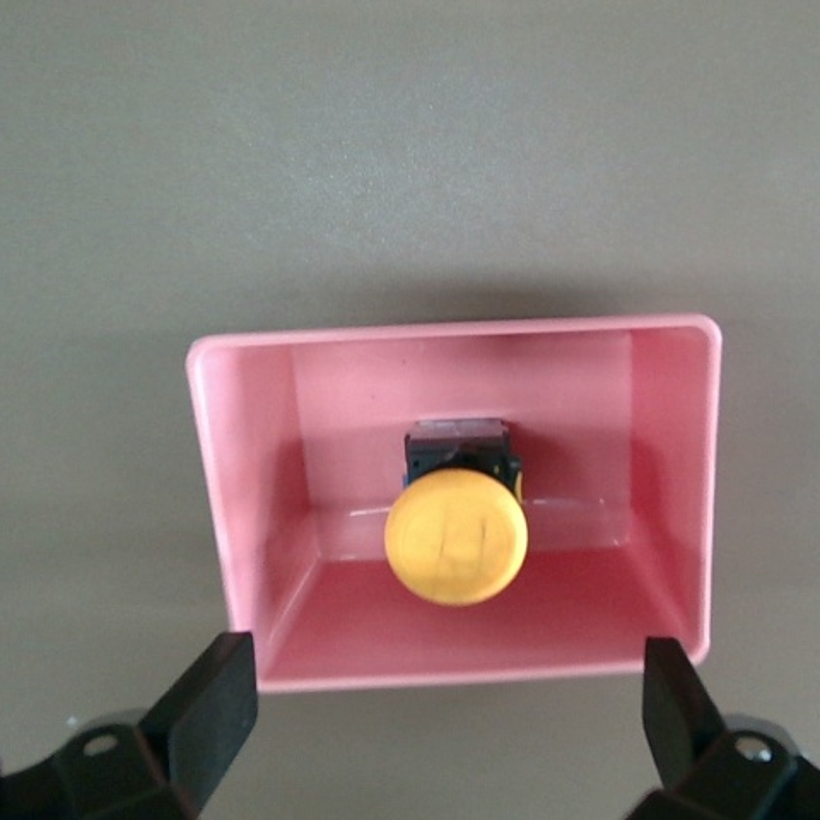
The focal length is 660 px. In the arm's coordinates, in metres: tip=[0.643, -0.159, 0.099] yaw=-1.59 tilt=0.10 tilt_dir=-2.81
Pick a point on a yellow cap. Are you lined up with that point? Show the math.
Yellow cap: pixel (455, 528)
Going straight down, the gripper lands at: (457, 610)
Error right in the image: about 0.000 m
Error up in the image: about 0.024 m
Image right, in the arm's axes = (cos(yaw), sin(yaw)) = (cos(-1.59), sin(-1.59)) = (-0.019, -1.000)
Image up, in the arm's axes = (-sin(yaw), cos(yaw)) = (1.000, -0.019)
Move = error right * image right + error up * image up = 0.000 * (-0.019, -1.000) + 0.024 * (1.000, -0.019) = (0.024, 0.000) m
New position = tip + move = (0.643, -0.159) + (0.024, 0.000) = (0.667, -0.159) m
Distance to move = sqrt(0.024^2 + 0.000^2) = 0.024 m
Lined up (within 0.02 m)? 0.024 >= 0.02, so no
